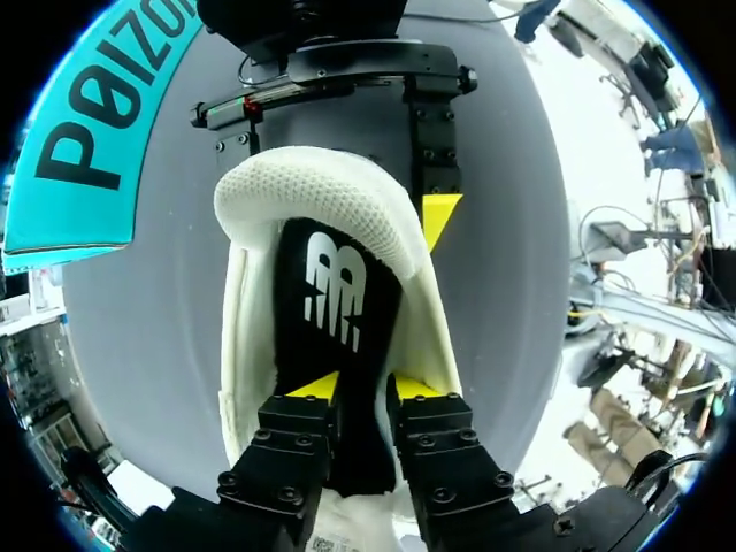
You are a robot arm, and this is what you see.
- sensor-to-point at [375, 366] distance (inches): 5
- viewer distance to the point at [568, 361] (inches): 25
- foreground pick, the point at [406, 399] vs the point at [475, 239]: point at [406, 399]
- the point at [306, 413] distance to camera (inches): 3
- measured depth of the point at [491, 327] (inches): 6
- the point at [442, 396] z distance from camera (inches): 4
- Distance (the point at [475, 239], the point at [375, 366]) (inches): 4
